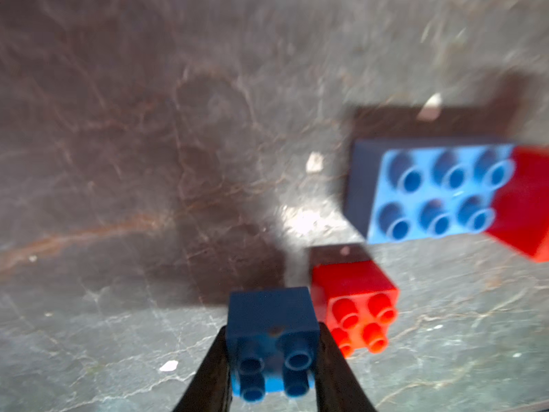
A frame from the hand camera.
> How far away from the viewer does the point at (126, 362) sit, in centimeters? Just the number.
11
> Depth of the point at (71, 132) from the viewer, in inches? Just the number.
3
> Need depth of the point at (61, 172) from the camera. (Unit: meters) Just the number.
0.07
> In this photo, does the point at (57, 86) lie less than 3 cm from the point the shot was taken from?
no
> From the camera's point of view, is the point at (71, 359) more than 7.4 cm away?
yes
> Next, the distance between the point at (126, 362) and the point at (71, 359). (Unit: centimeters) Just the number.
2
